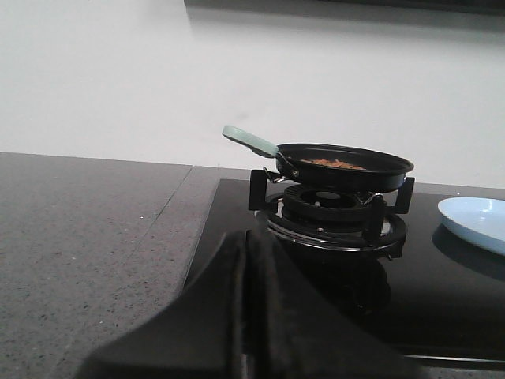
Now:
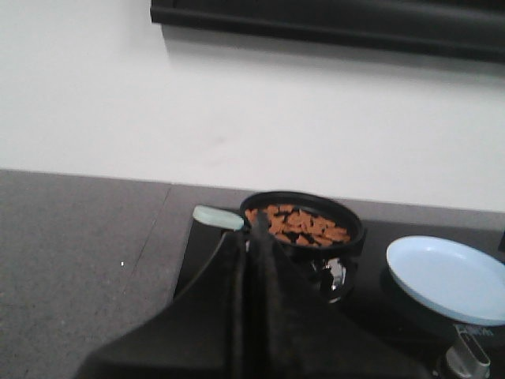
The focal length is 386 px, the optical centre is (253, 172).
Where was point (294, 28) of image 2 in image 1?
out of view
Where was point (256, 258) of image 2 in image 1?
on the gripper
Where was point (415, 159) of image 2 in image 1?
[454, 132]
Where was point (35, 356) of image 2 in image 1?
[39, 284]
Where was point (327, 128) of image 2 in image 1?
[356, 99]
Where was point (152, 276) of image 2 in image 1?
[175, 227]
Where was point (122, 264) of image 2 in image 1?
[142, 217]
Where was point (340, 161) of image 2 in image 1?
[372, 137]
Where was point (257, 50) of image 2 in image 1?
[281, 17]
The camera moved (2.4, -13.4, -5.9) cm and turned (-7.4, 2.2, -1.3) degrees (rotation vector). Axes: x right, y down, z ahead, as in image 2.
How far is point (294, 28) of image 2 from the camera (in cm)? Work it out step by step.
In image 1: out of view, so can't triangulate
Depth by eye ≈ 61.7 cm
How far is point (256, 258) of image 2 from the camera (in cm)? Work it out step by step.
In image 1: it moves with the camera, so can't triangulate
Depth by eye ≈ 11.6 cm
